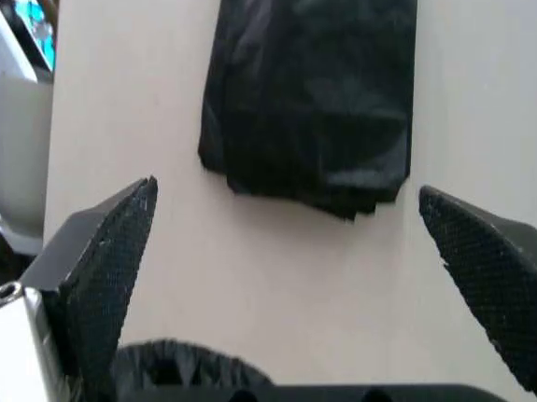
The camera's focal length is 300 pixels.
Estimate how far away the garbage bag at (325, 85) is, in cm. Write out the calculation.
True size ≈ 33.6 cm
Endpoints: (206, 80), (412, 89)
Size in pixels = √((412 - 206)² + (89 - 80)²) = 206 px
Distance = focal length × true size / size in pixels = 300 × 33.6 / 206 = 48.9 cm
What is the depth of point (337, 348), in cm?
51.8
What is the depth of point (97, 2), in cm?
64.8
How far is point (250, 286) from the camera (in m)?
0.57
